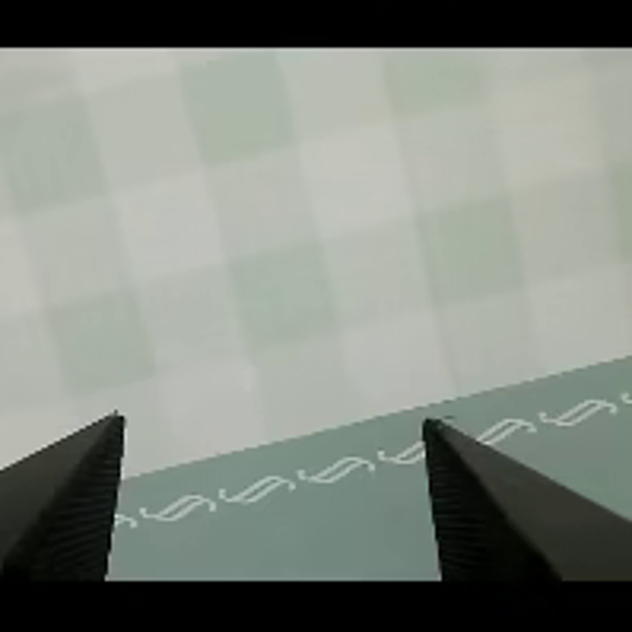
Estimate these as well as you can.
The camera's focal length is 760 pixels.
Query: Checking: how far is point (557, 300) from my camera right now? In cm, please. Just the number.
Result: 31.6
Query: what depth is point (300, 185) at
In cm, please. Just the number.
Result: 30.5
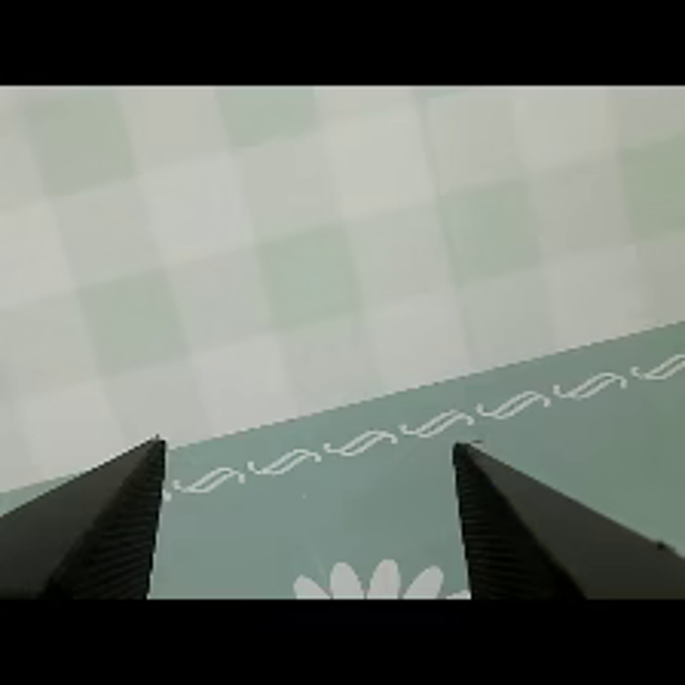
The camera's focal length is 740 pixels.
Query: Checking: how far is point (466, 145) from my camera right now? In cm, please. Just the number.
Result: 30.3
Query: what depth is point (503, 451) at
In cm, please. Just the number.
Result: 32.6
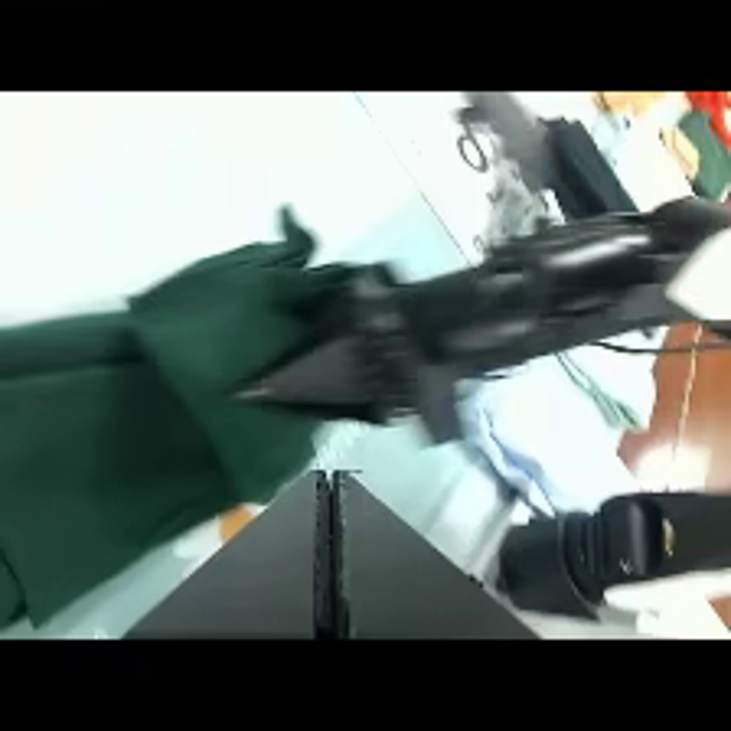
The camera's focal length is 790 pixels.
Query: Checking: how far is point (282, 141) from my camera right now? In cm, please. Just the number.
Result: 78.5
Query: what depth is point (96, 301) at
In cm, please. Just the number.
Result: 57.5
